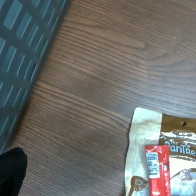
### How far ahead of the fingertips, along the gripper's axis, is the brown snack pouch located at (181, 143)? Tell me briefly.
Looks like 141 mm.

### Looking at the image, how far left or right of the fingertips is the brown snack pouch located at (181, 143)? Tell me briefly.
Best guess: 83 mm right.

